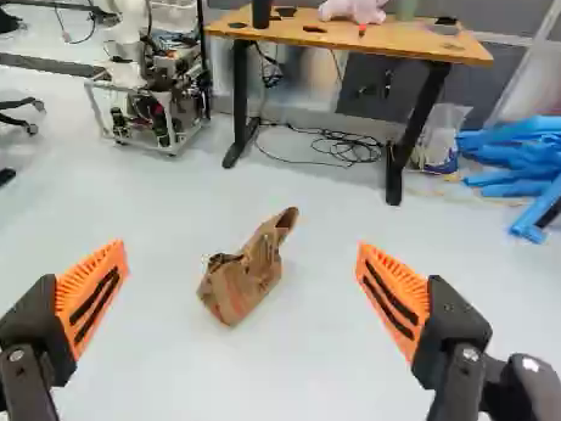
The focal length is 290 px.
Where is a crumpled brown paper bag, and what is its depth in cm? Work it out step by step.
Position in the image: (247, 276)
Edge pixels: (207, 307), (297, 217)
Span in the image = √((297 − 207)² + (307 − 217)²) = 127 px
Real span ≈ 42.1 cm
Depth = focal length × real span / span in the image = 290 × 42.1 / 127 = 96.1 cm
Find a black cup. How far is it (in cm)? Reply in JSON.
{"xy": [262, 3], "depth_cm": 106.6}
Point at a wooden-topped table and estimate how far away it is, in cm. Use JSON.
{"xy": [327, 32], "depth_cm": 114.6}
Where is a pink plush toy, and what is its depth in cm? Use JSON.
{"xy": [357, 0], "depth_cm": 120.0}
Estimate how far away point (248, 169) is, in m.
1.59
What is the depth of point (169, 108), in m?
1.39
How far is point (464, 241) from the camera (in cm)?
121.4
